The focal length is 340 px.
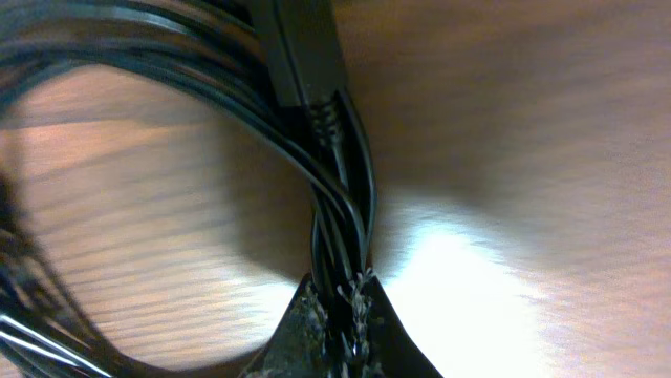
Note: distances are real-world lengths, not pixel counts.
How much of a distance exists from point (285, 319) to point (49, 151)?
8.0cm

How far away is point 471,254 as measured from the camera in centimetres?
9.0

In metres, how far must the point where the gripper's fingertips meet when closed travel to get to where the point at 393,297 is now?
0.018

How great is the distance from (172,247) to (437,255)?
0.246ft

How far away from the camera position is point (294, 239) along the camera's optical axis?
0.306ft

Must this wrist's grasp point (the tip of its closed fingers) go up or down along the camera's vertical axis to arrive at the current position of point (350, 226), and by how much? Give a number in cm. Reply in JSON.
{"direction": "up", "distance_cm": 2.5}

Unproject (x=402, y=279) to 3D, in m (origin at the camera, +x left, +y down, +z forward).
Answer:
(-0.019, 0.026, 0.095)

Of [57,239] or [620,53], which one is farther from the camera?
[57,239]

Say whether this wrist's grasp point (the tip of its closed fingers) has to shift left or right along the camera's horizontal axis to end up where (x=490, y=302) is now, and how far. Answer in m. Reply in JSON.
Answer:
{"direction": "right", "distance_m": 0.044}

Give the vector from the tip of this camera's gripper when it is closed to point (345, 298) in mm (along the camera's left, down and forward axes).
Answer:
(-4, -5, -3)

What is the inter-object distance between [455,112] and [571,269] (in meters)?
0.053

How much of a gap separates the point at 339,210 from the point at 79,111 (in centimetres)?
7.1

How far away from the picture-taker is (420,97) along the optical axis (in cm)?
7.8

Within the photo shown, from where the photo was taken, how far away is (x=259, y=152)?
86mm

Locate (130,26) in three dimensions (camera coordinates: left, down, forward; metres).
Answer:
(0.046, -0.036, 0.077)

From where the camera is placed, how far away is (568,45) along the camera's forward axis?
0.071m

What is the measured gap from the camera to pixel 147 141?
0.287 feet

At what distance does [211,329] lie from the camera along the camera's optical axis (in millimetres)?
108

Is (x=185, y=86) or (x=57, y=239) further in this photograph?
(x=57, y=239)

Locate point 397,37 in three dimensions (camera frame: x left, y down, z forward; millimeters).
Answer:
(-14, -33, 74)

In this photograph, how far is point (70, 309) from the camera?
111mm

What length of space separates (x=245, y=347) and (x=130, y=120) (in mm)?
76

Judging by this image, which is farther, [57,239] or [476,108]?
[57,239]

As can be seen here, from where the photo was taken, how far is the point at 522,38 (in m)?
0.071
